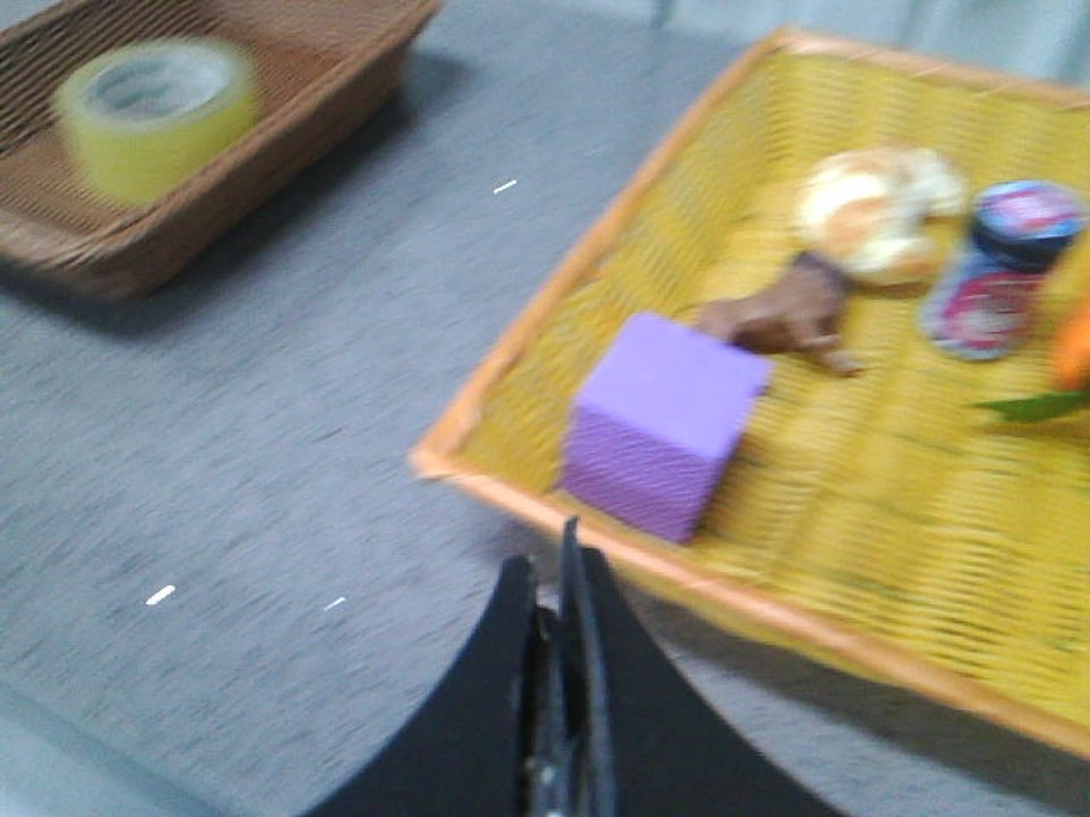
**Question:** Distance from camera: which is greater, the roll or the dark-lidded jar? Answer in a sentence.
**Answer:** The roll is further.

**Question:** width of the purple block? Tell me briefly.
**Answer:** 61mm

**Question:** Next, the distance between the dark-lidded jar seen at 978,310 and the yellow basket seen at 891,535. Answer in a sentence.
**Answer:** I'd say 129mm.

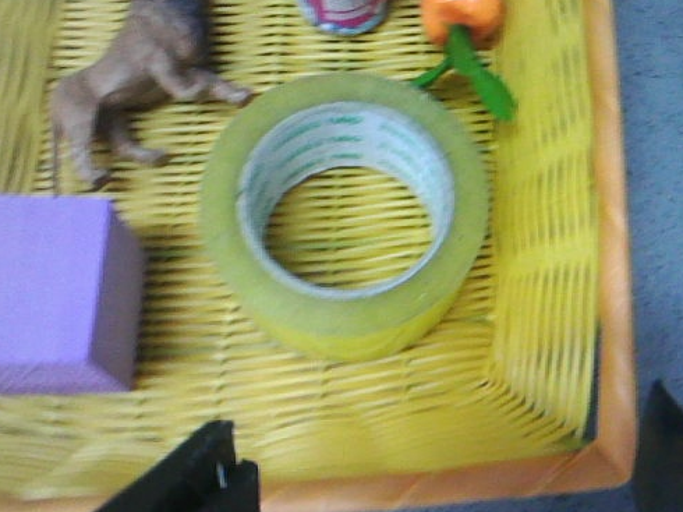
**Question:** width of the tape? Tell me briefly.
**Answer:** 111mm

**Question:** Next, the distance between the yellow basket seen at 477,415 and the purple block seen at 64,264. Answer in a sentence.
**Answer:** I'd say 159mm.

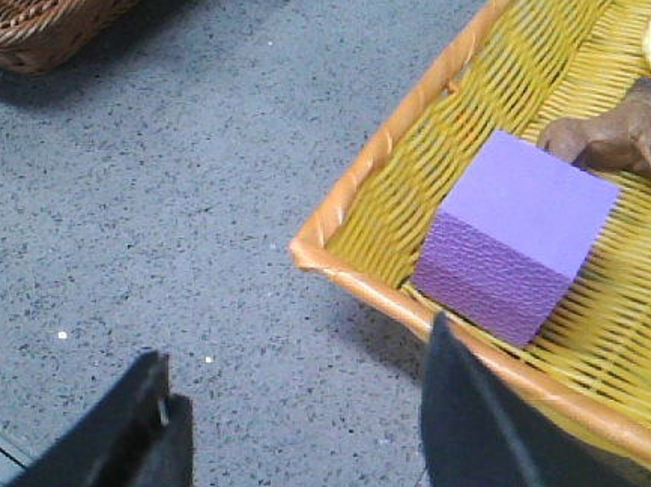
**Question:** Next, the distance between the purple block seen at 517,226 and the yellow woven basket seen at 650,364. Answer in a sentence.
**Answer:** I'd say 99mm.

